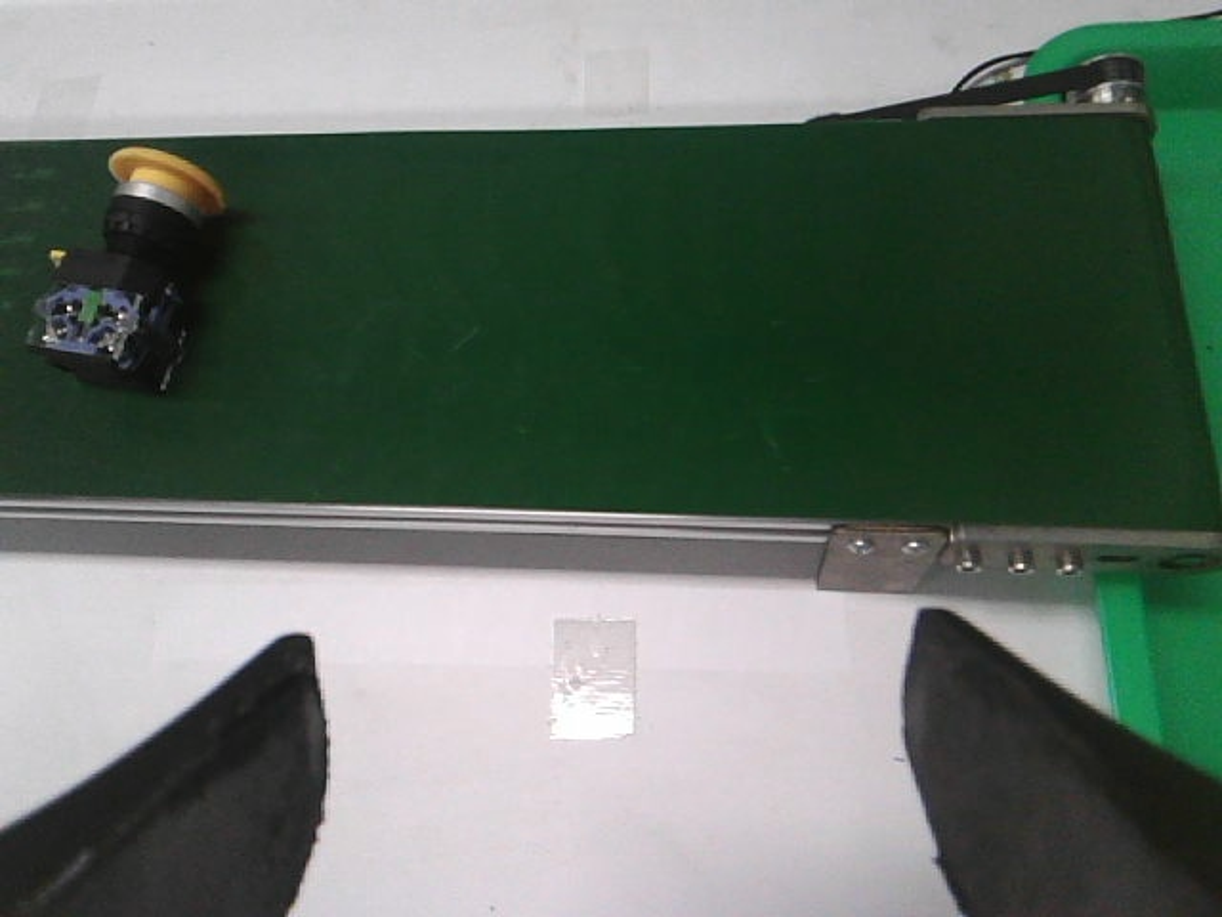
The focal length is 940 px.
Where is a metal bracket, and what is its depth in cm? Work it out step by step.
Location: (867, 558)
Opposite edges: (823, 558), (936, 558)
Size in the image = 936 − 823 = 113 px
Actual size ≈ 3.4 cm
Distance = focal length × actual size ÷ size in the image = 940 × 3.4 ÷ 113 = 28.3 cm
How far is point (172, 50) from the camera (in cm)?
48.3
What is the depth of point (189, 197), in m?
0.325
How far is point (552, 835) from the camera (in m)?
0.321
